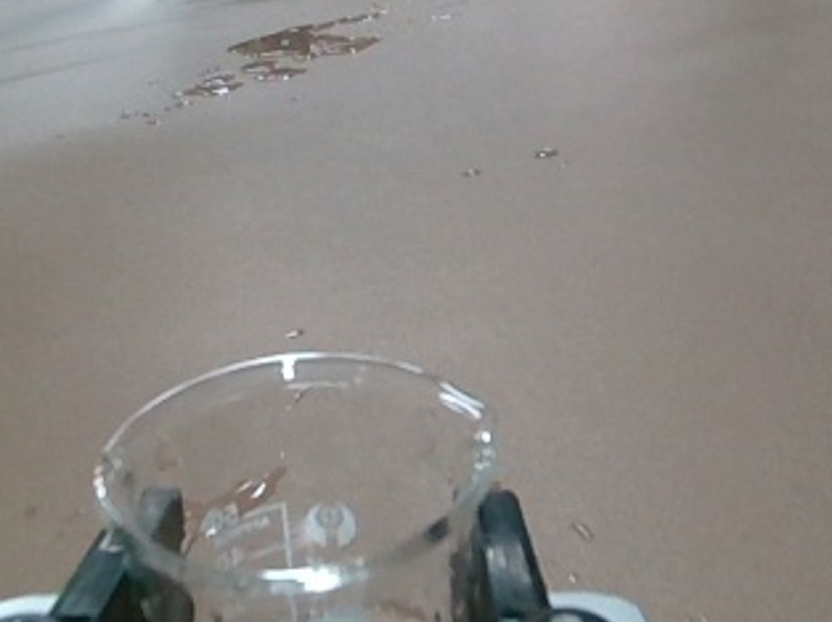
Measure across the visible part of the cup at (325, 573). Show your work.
True size ≈ 4.5 cm
Edges: (133, 573), (483, 573)
Size in the image = 483 − 133 = 350 px
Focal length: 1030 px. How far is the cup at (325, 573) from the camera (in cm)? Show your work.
Distance = focal length × true size / size in the image = 1030 × 4.5 / 350 = 13.2 cm
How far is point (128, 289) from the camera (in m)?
0.36
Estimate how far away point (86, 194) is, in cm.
47.9
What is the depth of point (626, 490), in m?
0.21
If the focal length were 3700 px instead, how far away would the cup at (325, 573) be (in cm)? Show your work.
Distance = focal length × true size / size in the image = 3700 × 4.5 / 350 = 47.6 cm
